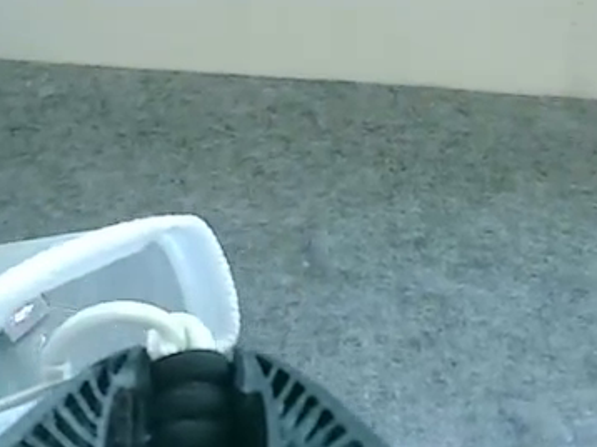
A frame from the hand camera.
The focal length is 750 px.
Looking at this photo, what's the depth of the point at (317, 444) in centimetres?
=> 10.2
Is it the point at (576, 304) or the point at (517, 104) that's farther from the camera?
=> point at (517, 104)
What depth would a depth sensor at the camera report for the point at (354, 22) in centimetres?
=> 48.4
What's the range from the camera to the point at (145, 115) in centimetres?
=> 45.6
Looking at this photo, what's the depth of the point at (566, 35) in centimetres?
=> 51.1
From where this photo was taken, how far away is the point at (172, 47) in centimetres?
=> 47.9
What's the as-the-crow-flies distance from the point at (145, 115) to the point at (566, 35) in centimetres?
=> 28.1
